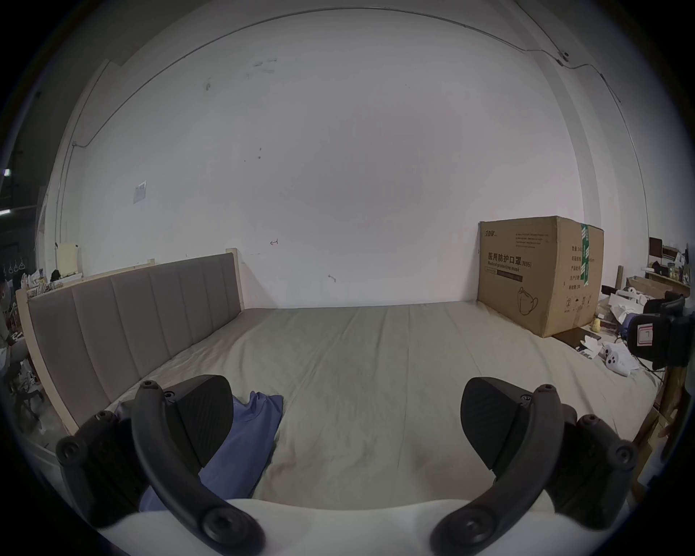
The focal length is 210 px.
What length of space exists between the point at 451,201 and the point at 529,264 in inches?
23.15

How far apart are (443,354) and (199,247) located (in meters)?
1.502

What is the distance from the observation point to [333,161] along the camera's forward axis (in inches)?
41.43

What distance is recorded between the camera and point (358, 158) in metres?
1.044

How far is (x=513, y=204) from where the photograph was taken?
1039 mm

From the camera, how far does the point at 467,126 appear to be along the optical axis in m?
0.943

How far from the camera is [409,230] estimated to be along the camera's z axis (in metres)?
1.117

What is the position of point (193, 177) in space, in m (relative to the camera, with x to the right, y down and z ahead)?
(-1.082, -0.709, 1.057)

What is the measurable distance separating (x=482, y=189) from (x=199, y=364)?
65.97 inches

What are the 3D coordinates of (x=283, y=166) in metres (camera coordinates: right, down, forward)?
(-0.378, -0.663, 1.064)

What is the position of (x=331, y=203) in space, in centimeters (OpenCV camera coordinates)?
(-9.1, -42.0, 110.3)

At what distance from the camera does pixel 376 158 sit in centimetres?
103.9

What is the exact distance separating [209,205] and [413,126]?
1380mm

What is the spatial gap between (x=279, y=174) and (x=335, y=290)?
2.509 feet

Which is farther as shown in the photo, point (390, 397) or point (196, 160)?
point (196, 160)

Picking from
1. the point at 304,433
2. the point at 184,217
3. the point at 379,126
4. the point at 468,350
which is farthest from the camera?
the point at 184,217

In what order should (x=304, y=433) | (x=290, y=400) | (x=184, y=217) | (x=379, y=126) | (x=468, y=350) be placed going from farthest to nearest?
(x=184, y=217) > (x=379, y=126) > (x=468, y=350) > (x=290, y=400) > (x=304, y=433)

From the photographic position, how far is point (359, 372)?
553 millimetres

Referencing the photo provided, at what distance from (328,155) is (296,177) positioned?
0.742 ft

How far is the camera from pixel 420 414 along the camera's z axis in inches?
14.58

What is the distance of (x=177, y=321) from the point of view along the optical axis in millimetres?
619

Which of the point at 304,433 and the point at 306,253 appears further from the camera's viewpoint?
the point at 306,253

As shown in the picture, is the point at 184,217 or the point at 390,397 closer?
the point at 390,397
